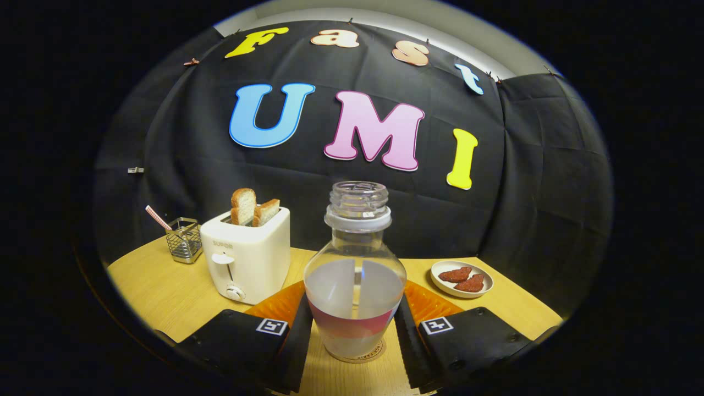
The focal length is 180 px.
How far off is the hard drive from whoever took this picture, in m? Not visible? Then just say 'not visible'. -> not visible
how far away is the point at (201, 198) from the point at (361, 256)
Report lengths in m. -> 0.702 meters
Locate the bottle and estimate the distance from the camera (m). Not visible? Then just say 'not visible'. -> (355, 275), 0.086 meters
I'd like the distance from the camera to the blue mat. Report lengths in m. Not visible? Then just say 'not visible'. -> not visible
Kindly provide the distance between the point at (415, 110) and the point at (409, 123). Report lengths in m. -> 0.084 meters
